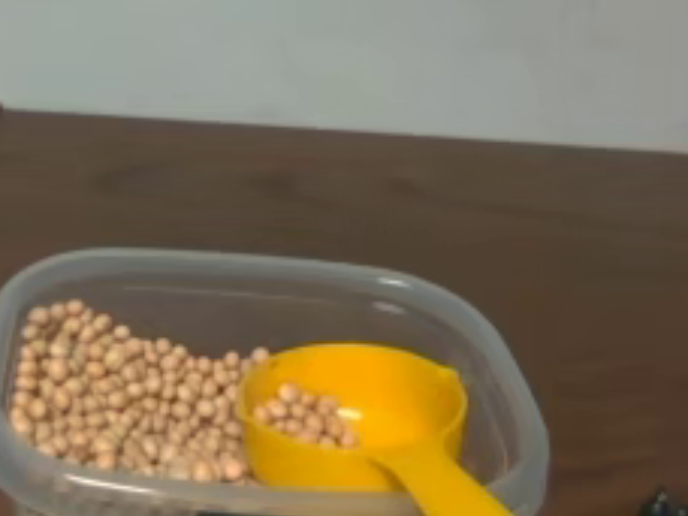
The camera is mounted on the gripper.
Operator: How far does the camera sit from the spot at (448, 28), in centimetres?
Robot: Roughly 62.2 cm.
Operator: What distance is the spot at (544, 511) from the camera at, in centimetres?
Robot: It's about 36.8 cm away.
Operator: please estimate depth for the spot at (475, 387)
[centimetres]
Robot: I'd say 31.1 cm.
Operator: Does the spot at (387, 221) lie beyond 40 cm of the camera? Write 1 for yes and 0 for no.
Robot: 1
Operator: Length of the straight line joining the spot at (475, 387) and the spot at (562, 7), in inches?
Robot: I'd say 15.0 in.
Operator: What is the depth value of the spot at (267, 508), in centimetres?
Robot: 23.9 cm from the camera.
